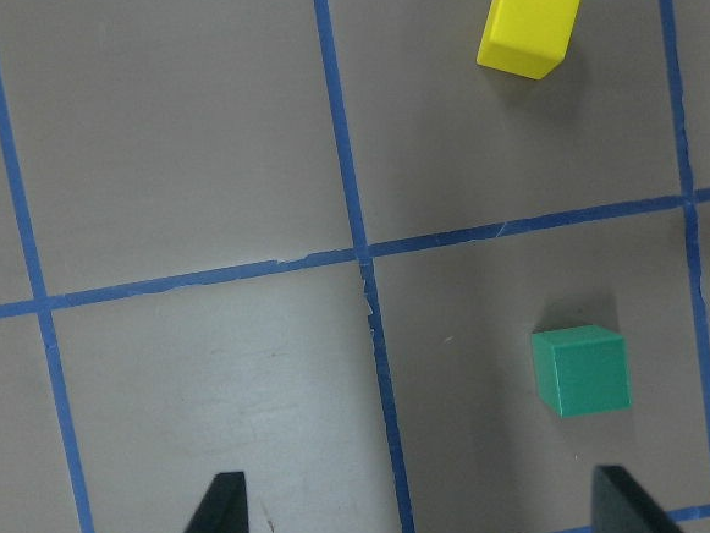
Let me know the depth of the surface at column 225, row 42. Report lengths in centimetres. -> Estimated at 40.6 cm.
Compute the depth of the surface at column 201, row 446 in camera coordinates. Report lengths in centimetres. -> Close to 42.2 cm.
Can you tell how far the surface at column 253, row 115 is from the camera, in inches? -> About 16.1 in.
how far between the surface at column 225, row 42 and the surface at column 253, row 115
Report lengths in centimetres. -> 5.4 cm
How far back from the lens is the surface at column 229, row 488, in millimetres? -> The depth is 135 mm.
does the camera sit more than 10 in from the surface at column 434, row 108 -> Yes
